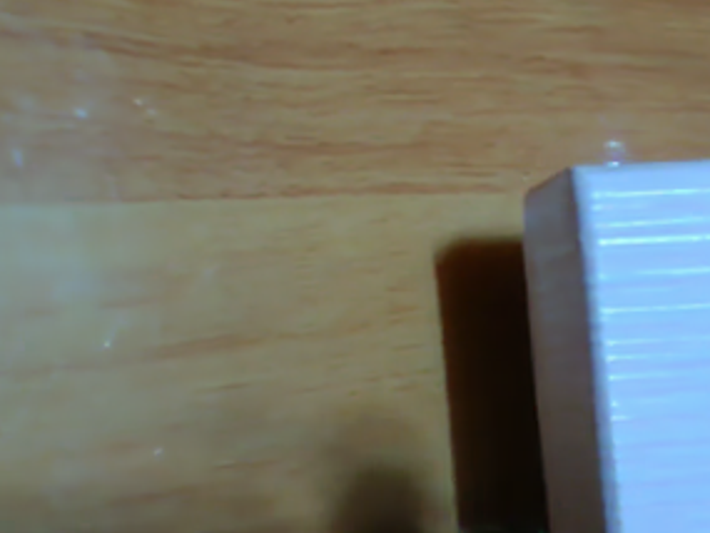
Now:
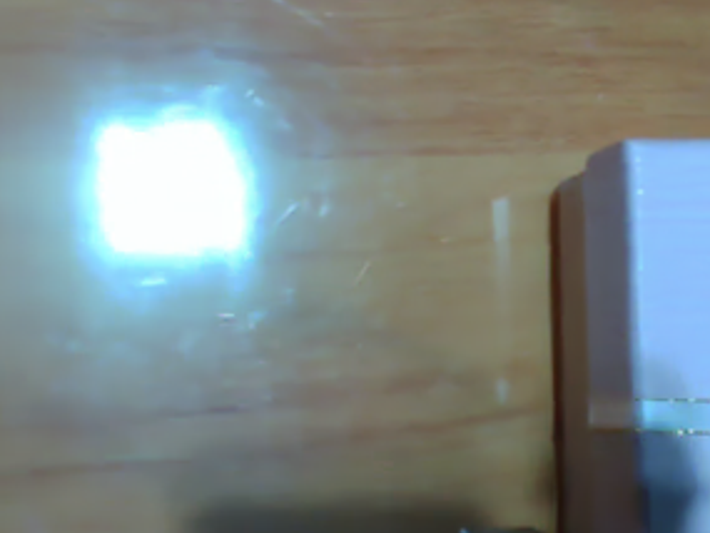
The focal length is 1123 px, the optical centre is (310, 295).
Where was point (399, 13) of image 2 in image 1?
out of view
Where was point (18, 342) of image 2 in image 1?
out of view
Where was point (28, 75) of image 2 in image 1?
out of view
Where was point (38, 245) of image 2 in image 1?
out of view
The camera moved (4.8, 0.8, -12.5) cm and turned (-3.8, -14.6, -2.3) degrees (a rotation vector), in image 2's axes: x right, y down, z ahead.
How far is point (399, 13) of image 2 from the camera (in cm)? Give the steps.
In image 1: out of view, so can't triangulate
Estimated depth ≈ 38.0 cm
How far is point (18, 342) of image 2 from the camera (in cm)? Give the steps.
In image 1: out of view, so can't triangulate
Estimated depth ≈ 36.6 cm
